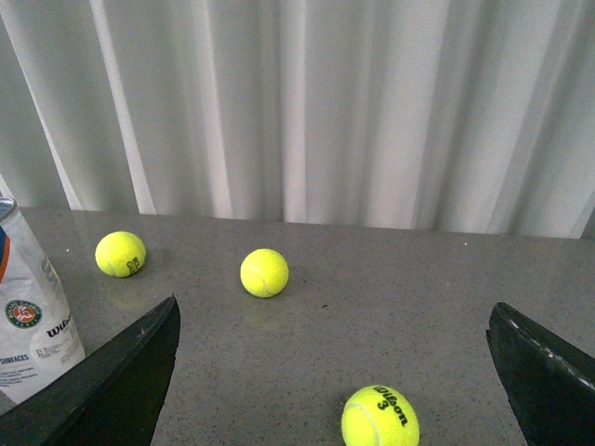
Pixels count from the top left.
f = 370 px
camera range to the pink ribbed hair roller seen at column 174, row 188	Pink ribbed hair roller not found.
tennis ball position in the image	column 380, row 419
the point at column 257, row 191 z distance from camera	725 mm.
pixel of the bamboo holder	Bamboo holder not visible.
